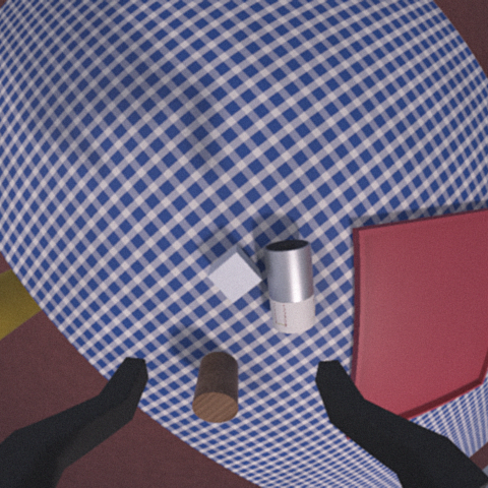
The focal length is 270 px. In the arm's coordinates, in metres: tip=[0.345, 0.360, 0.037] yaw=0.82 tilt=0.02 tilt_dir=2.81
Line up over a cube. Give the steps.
Cube: pixel (234, 273)
Spot straight below the gripper: (234, 283)
Offset right in the image ≈ 0.000 m
Offset up in the image ≈ 0.008 m
Image right, in the arm's axes = (cos(yaw), sin(yaw)) = (cos(0.82), sin(0.82)) = (0.682, 0.731)
Image up, in the arm's axes = (-sin(yaw), cos(yaw)) = (-0.731, 0.682)
Move = offset right · image right + offset up · image up = 0.000 · (0.682, 0.731) + 0.008 · (-0.731, 0.682) = (-0.006, 0.005) m
Target = tip + move = (0.345, 0.360) + (-0.006, 0.005) = (0.339, 0.365) m
Distance to move = √((-0.006)² + 0.005²) = 0.008 m
Already lined up (within 0.02 m)? 0.008 < 0.02, so yes
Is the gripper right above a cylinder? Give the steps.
Cylinder: pixel (217, 388)
Spot straight below the gripper: (234, 283)
Offset right in the image ≈ -0.012 m
Offset up in the image ≈ -0.072 m
Image right, in the arm's axes = (cos(yaw), sin(yaw)) = (cos(0.82), sin(0.82)) = (0.682, 0.731)
Image up, in the arm's axes = (-sin(yaw), cos(yaw)) = (-0.731, 0.682)
Move = offset right · image right + offset up · image up = -0.012 · (0.682, 0.731) + (-0.072) · (-0.731, 0.682) = (0.044, -0.058) m
Target = tip + move = (0.345, 0.360) + (0.044, -0.058) = (0.389, 0.302) m
Distance to move = √(0.044² + (-0.058)²) = 0.073 m
Lined up (within 0.02 m)? 0.073 ≥ 0.02, so no
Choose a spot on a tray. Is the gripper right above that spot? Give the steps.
Tray: pixel (429, 306)
Spot straight below the gripper: (234, 283)
Offset right in the image ≈ 0.187 m
Offset up in the image ≈ -0.036 m
Image right, in the arm's axes = (cos(yaw), sin(yaw)) = (cos(0.82), sin(0.82)) = (0.682, 0.731)
Image up, in the arm's axes = (-sin(yaw), cos(yaw)) = (-0.731, 0.682)
Move = offset right · image right + offset up · image up = 0.187 · (0.682, 0.731) + (-0.036) · (-0.731, 0.682) = (0.154, 0.112) m
Target = tip + move = (0.345, 0.360) + (0.154, 0.112) = (0.499, 0.472) m
Distance to move = √(0.154² + 0.112²) = 0.190 m
Lined up (within 0.02 m)? 0.190 ≥ 0.02, so no
